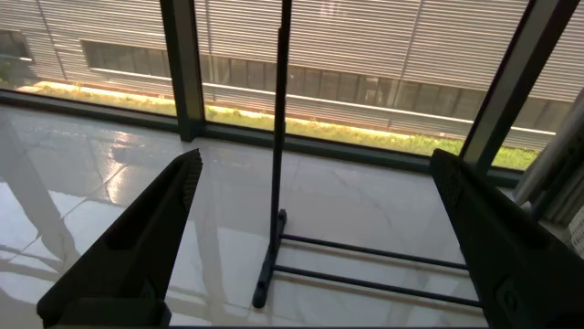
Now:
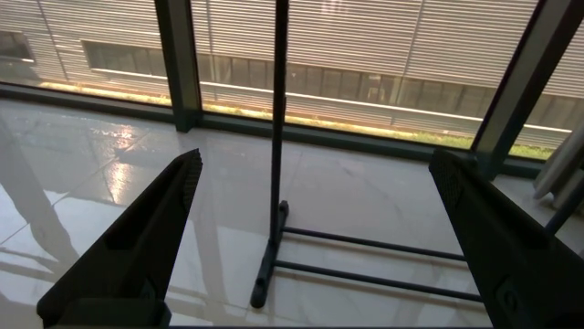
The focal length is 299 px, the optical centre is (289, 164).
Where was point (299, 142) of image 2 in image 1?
[297, 152]
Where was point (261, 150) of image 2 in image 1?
[261, 159]
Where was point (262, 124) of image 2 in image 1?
[263, 135]
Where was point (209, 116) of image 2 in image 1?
[212, 126]
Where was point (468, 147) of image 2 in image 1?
[458, 153]
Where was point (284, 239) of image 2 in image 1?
[282, 245]
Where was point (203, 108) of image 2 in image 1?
[206, 116]
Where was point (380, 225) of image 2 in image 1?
[370, 231]
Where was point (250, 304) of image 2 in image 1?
[252, 305]
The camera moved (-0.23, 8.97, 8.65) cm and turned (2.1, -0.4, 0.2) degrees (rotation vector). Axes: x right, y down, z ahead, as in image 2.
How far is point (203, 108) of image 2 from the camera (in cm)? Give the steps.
Match in image 1: (206, 116)
Lens distortion: small
With the camera's turn undone = (206, 116) rotated by (-2.1, 0.4, -0.2) degrees = (209, 128)
Disparity in y = 128 - 108 = 20 px
Pixels from centre = 128 - 164 = -36 px
Depth = (focal length * move down - pixels from centre * move ahead) / disparity = (299 * 8.97 - (-36) * 8.65) / 20 = (2682.03 - (-311.4)) / 20 = 2993.43 / 20 = 149.7 cm
